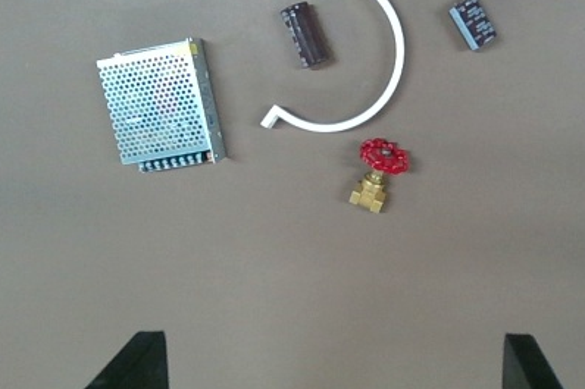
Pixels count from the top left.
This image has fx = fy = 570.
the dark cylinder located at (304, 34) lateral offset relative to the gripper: left by 6 cm
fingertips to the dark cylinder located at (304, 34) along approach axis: 41 cm
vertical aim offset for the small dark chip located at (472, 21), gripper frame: up by 15 cm
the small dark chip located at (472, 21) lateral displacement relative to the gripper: right by 11 cm
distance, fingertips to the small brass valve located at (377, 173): 43 cm
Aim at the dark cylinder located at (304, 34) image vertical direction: up
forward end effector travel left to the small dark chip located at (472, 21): 40 cm
